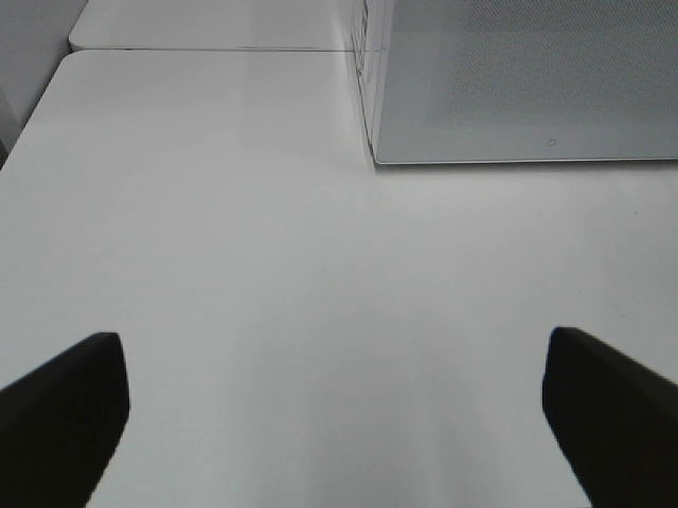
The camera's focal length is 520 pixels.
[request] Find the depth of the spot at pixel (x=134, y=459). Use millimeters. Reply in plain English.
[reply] Along the camera's viewing axis, the spot at pixel (x=134, y=459) is 326 mm out.
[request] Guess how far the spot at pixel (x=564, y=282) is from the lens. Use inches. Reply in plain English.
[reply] The distance from the camera to the spot at pixel (x=564, y=282) is 17.0 in.
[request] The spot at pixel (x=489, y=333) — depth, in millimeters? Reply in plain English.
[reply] The spot at pixel (x=489, y=333) lies at roughly 397 mm from the camera.
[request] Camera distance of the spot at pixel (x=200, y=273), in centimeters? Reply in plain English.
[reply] The spot at pixel (x=200, y=273) sits 42.9 cm from the camera.
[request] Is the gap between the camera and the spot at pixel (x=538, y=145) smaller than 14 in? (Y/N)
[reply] N
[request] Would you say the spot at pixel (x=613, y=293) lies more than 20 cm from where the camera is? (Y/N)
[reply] Y
